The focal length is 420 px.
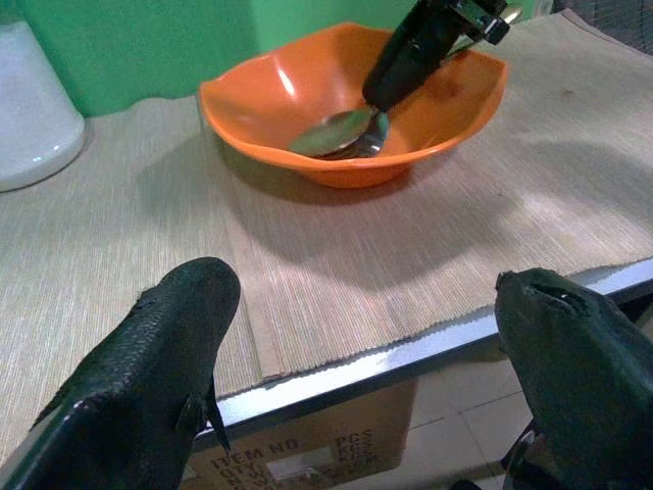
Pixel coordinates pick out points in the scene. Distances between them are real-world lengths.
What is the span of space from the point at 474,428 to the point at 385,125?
73.3cm

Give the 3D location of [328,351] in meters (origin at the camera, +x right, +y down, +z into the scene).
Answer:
(-0.001, 0.052, 0.205)

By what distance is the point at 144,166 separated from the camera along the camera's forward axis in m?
0.332

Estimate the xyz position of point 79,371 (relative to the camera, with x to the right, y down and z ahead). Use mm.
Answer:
(-36, 18, 60)

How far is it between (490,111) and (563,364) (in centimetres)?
20.4

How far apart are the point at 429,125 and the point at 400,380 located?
0.611ft

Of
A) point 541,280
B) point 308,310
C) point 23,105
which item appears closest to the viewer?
point 541,280

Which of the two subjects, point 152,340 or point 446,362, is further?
point 446,362

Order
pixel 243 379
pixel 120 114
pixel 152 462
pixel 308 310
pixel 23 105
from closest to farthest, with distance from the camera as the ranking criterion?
pixel 152 462, pixel 243 379, pixel 308 310, pixel 23 105, pixel 120 114

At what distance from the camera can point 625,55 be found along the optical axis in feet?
1.267

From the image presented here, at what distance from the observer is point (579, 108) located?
332 millimetres

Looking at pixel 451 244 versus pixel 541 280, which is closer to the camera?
pixel 541 280

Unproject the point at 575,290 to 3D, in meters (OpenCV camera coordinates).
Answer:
(0.047, 0.009, 0.080)

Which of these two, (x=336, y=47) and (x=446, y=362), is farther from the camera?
(x=336, y=47)

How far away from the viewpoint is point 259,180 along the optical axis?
0.303 meters

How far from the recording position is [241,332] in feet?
0.711

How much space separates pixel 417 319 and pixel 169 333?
0.163 meters

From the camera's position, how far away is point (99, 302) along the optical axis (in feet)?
0.786

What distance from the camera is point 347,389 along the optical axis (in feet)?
0.638

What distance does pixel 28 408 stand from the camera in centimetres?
19.9

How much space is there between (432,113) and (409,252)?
120 millimetres

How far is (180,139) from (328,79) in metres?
0.136

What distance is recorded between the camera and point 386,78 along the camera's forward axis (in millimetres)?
283
